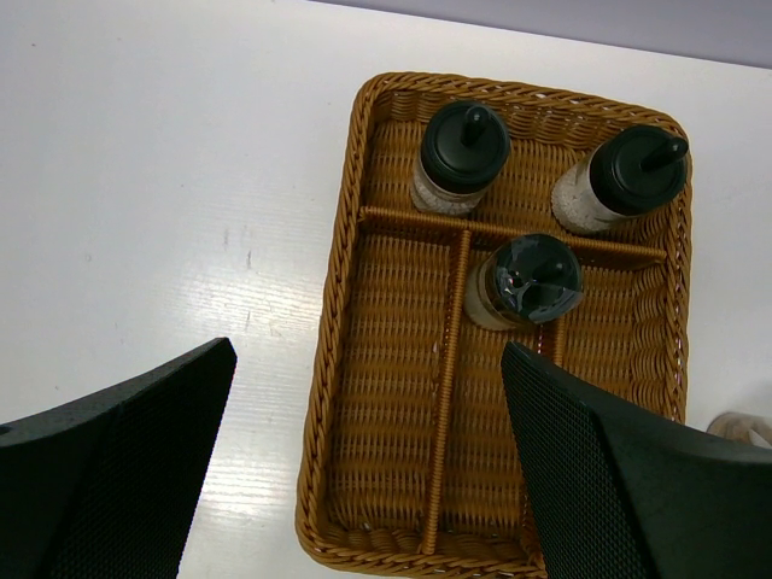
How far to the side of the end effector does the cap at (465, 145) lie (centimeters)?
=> 6 to the right
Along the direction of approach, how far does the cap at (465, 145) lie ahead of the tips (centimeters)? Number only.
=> 21
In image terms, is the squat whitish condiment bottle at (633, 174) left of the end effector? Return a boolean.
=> False
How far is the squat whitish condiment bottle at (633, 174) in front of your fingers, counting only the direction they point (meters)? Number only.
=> 0.20
